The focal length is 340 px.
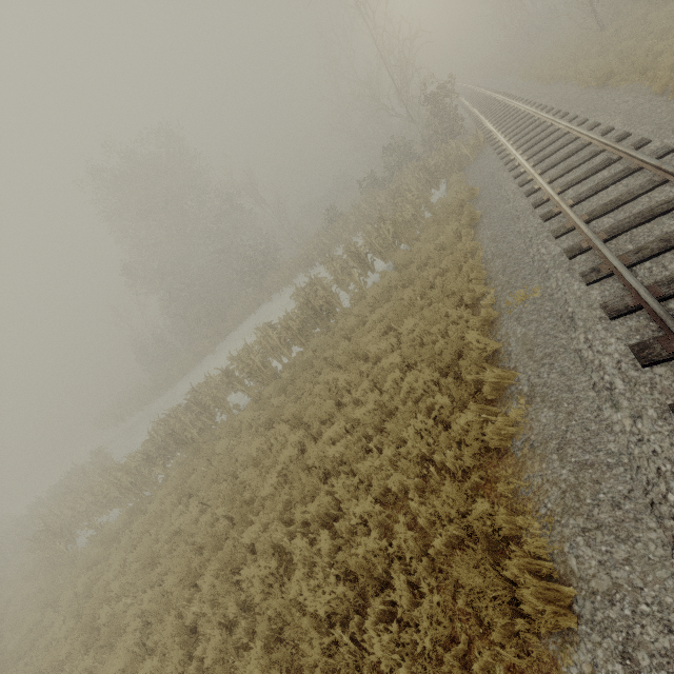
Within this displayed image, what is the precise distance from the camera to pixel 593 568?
10.9 feet

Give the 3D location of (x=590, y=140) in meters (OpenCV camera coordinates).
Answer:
(7.11, -5.51, 9.46)

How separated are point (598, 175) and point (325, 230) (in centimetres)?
2379

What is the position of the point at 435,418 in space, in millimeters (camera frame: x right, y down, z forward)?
(2005, 1662, 6863)

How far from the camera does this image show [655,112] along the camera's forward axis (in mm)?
8711

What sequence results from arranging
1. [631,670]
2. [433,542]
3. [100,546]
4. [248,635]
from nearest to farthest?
[631,670]
[433,542]
[248,635]
[100,546]

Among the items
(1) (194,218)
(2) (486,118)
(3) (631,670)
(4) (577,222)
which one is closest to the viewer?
(3) (631,670)

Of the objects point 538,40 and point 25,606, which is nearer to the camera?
point 25,606

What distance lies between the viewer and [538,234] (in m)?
7.97

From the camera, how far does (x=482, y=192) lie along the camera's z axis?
1291 centimetres

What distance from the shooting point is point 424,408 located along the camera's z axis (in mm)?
6855

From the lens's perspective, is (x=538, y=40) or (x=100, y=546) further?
(x=538, y=40)

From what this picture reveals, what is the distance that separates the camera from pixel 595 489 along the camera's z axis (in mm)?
3760

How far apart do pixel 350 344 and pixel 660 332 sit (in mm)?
7440

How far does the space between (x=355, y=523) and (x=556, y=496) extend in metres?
3.16

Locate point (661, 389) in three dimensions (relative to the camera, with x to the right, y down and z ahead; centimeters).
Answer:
(376, 60, 390)

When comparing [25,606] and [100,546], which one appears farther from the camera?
[25,606]

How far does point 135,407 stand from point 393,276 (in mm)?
31133

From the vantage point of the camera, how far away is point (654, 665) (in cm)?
267

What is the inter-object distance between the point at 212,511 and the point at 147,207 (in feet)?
96.2

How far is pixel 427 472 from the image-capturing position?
593 cm
